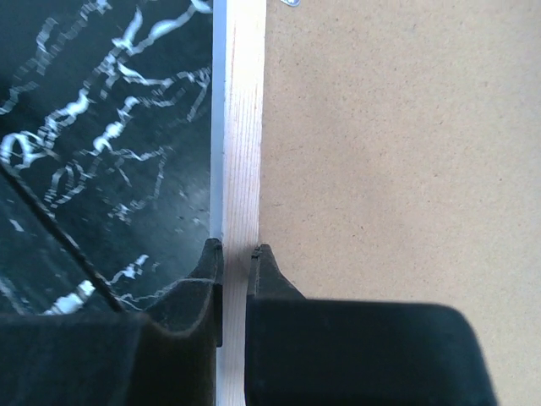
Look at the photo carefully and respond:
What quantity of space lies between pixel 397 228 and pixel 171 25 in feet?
0.732

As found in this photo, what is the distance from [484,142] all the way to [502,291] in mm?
78

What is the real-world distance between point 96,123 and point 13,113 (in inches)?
2.75

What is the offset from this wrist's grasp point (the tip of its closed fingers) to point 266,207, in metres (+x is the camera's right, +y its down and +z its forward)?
(0.010, -0.017, 0.014)

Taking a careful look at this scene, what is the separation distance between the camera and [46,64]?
282mm

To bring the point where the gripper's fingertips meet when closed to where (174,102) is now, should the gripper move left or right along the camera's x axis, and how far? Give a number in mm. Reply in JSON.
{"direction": "left", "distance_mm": 63}

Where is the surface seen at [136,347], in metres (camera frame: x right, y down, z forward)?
(-0.013, 0.014, 0.035)

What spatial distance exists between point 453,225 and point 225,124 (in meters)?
0.120

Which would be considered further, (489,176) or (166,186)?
(166,186)

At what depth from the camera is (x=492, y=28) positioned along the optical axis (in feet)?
0.528

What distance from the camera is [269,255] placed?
0.124m

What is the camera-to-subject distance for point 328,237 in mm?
168

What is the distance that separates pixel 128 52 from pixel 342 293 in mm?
238

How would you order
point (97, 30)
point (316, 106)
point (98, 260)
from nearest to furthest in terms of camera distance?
point (316, 106), point (97, 30), point (98, 260)

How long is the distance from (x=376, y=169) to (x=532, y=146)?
77 millimetres

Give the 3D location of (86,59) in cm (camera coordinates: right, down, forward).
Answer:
(-14.3, -11.1, 28.0)

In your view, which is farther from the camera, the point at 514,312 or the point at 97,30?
the point at 97,30

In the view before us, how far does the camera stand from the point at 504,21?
0.529ft

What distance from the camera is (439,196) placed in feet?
0.573

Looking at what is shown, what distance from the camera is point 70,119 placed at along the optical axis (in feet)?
0.945

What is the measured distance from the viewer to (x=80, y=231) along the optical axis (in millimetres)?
302

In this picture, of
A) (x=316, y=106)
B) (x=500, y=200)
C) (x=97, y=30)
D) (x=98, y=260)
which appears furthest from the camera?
(x=98, y=260)

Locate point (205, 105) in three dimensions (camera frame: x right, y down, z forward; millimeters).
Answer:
(-50, -76, 284)

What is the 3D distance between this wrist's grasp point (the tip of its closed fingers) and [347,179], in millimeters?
57

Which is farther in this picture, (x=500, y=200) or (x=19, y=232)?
(x=19, y=232)

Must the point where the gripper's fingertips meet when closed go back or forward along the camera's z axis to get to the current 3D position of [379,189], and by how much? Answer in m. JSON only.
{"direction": "forward", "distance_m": 0.021}

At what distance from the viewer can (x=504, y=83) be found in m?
0.167
